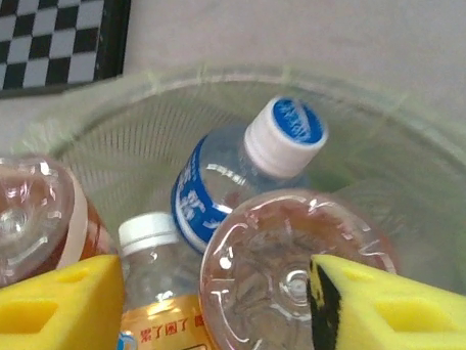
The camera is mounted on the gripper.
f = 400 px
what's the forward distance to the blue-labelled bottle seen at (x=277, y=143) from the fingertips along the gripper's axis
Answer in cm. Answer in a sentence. Ignoring sideways offset, the blue-labelled bottle seen at (x=277, y=143) is ahead of the fingertips along the approach axis by 7.5 centimeters.
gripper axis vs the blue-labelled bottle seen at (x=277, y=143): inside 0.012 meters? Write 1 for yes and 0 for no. 0
